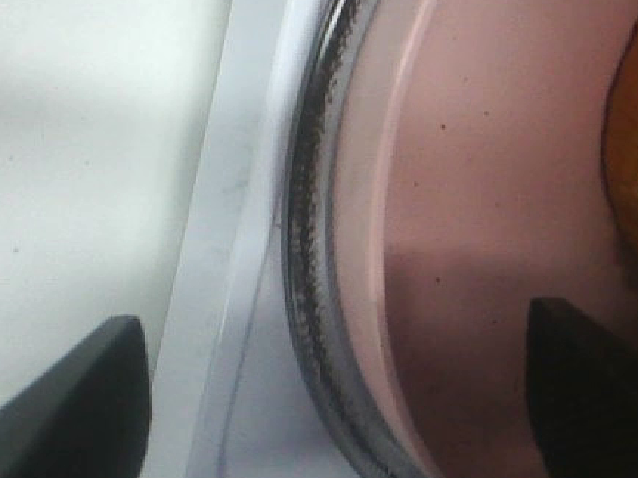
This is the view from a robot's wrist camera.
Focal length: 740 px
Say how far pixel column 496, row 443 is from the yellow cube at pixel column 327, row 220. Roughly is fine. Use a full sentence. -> I don't see the yellow cube anywhere in the frame.
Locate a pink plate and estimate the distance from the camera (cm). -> column 491, row 134, 17 cm
